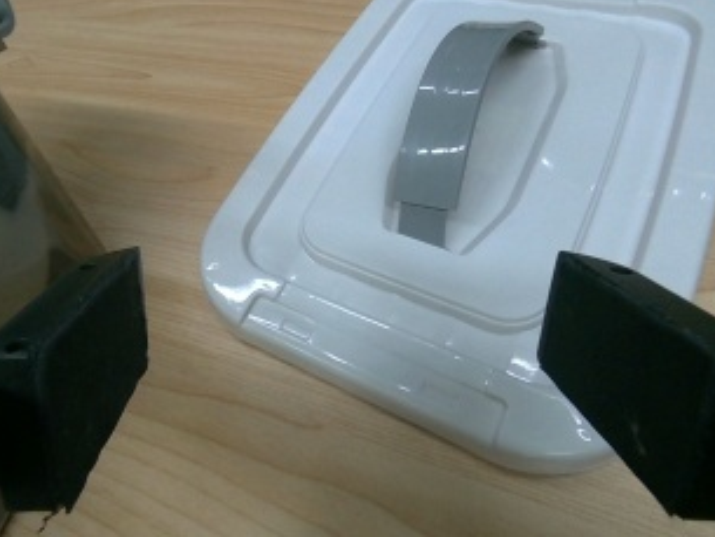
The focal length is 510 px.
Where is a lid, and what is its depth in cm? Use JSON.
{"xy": [500, 209], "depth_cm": 19.3}
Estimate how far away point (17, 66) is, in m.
0.330
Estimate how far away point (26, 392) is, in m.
0.063
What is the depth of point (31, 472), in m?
0.065
